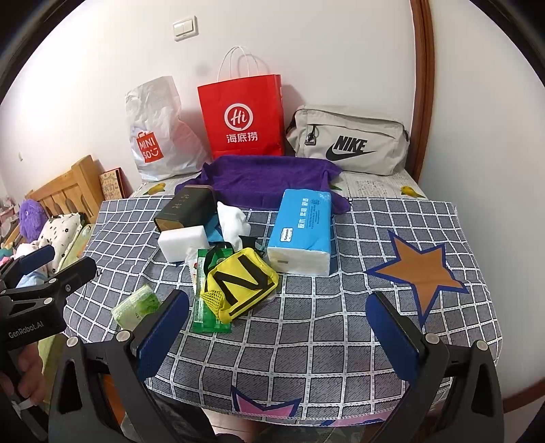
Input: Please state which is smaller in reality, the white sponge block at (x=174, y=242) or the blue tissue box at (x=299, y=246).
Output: The white sponge block.
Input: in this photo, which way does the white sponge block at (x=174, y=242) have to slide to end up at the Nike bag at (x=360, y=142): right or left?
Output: Right.
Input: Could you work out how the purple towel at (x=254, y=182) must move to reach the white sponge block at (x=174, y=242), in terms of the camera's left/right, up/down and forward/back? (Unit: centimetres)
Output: 11.0 cm to the left, then 14.5 cm down, then 21.5 cm back.
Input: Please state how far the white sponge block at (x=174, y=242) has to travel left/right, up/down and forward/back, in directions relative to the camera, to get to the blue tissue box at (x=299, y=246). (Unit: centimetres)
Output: 19.8 cm to the right, then 0.4 cm down, then 3.2 cm back.
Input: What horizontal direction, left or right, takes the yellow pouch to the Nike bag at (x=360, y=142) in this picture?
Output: Right.
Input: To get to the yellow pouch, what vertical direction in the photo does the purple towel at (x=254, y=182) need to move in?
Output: Down.
